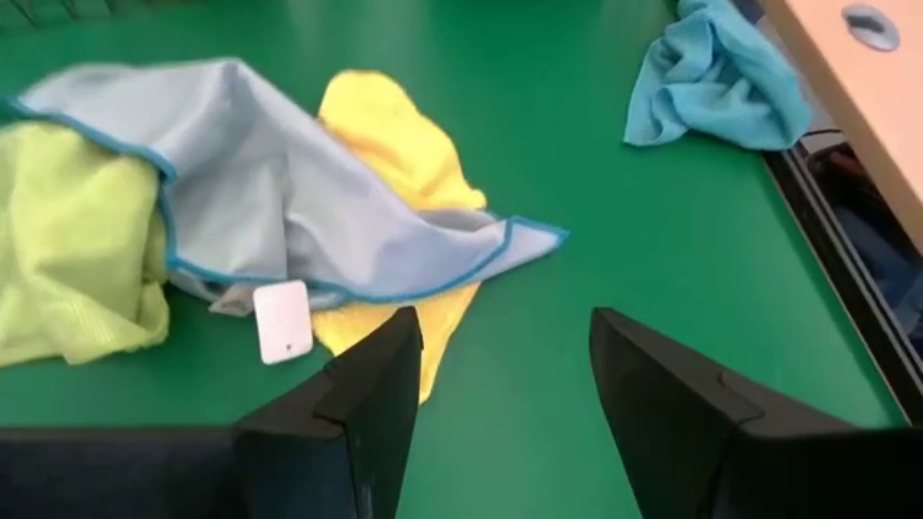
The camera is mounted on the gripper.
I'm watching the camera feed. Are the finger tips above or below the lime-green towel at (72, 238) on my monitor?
below
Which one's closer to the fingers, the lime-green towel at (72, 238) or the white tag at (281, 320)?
the white tag
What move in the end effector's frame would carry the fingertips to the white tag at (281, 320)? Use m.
left by 0.126 m, down by 0.088 m, forward by 0.173 m
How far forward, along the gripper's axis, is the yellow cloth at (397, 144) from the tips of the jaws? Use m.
approx. 0.280 m
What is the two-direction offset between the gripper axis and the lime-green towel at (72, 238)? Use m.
left by 0.224 m, down by 0.024 m
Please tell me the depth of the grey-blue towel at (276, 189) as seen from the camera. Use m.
approx. 0.322 m
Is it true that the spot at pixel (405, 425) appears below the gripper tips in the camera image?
yes
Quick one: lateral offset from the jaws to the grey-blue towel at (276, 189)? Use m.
left by 0.137 m
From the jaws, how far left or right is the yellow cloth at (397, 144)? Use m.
left by 0.060 m
